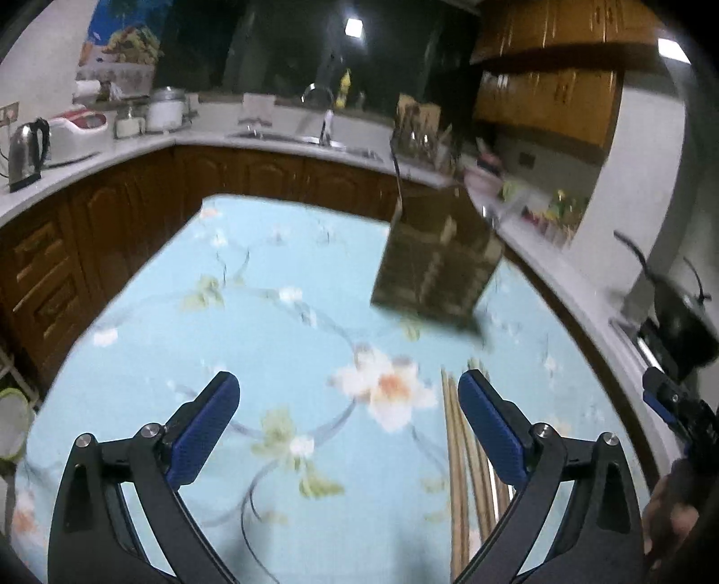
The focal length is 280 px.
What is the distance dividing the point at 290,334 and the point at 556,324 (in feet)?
1.790

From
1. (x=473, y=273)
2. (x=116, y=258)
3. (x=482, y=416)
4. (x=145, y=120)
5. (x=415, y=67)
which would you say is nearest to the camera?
(x=482, y=416)

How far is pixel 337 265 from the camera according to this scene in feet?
1.458

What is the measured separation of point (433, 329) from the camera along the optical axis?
366 millimetres

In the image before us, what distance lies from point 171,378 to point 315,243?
0.341 meters

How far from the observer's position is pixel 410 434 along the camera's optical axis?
0.229m

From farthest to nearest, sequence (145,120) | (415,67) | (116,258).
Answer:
(415,67)
(145,120)
(116,258)

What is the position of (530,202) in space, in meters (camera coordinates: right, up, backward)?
(1.078, 0.538, -1.294)

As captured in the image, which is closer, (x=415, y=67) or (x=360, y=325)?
(x=360, y=325)

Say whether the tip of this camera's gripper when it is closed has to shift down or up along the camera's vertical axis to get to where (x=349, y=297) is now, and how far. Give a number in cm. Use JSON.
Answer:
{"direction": "up", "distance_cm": 3.1}

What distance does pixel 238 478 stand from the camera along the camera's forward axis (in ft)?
0.532

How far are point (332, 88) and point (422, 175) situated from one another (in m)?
0.925

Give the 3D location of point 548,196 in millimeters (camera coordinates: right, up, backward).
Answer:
(1108, 541, -1147)

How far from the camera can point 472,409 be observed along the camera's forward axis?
94mm

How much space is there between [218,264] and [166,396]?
0.220 metres

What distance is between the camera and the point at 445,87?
145.9 centimetres

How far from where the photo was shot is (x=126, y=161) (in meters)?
0.763

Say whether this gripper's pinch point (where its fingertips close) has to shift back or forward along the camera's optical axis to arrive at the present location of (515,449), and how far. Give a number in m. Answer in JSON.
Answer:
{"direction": "back", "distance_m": 0.070}

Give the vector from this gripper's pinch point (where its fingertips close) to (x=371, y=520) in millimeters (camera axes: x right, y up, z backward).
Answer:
(19, -135, -26)

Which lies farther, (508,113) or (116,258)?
(508,113)

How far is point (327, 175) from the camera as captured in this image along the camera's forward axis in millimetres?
1228

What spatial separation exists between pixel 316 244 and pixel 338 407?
316mm

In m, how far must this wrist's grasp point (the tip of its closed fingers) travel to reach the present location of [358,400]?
0.138

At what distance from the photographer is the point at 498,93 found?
46.26 inches

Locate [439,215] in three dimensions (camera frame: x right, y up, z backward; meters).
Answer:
(0.128, 0.109, -0.358)

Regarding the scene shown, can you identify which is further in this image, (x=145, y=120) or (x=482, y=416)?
(x=145, y=120)

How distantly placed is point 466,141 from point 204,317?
81.77 inches
